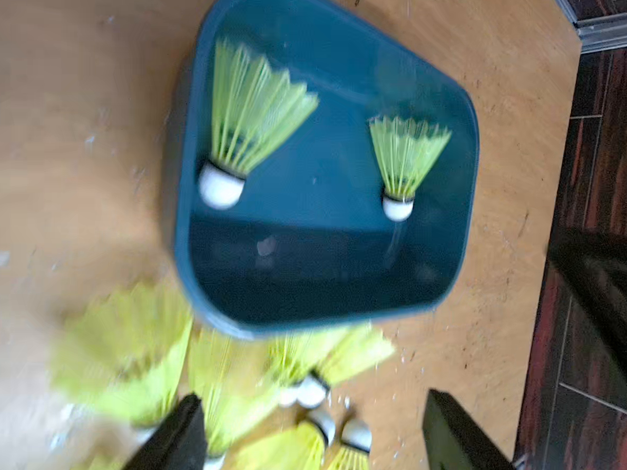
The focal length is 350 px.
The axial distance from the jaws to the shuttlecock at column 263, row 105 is 0.13 m.
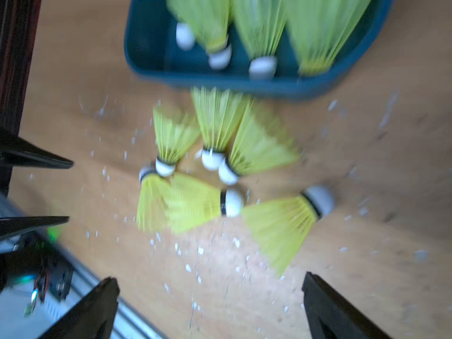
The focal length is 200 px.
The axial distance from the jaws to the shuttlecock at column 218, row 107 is 0.14 m.
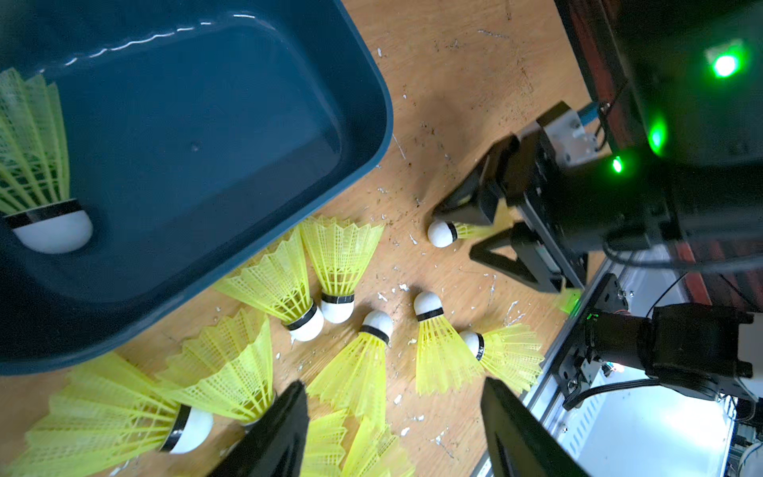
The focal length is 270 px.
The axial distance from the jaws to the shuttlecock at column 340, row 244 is 0.10 m.
